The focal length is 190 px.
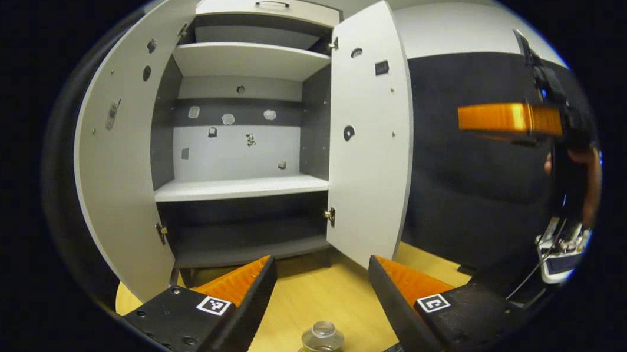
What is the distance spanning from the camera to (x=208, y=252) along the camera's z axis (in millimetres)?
417

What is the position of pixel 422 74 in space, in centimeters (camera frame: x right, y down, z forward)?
(80.3, -87.1, 104.1)

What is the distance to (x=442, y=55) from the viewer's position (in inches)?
33.58

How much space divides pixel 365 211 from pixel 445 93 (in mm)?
1185

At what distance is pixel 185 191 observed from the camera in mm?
378

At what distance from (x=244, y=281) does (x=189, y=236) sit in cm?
53.4

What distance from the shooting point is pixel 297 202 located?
74.6 cm

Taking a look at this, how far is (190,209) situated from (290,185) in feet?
1.288

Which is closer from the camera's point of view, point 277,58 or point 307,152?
point 277,58

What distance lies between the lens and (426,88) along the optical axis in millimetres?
1035

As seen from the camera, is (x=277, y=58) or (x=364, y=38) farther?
(x=277, y=58)

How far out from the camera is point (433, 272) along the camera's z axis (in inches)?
17.83

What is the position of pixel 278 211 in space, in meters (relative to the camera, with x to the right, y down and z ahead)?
(-0.137, 0.155, 0.713)

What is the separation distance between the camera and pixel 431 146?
38.20 inches

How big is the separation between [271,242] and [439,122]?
1242 mm

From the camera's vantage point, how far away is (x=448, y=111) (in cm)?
92.9

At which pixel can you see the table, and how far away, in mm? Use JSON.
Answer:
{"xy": [322, 298], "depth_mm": 406}

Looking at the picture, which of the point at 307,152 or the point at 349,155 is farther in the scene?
the point at 307,152

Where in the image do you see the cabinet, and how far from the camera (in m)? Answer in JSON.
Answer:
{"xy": [239, 139], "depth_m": 0.636}
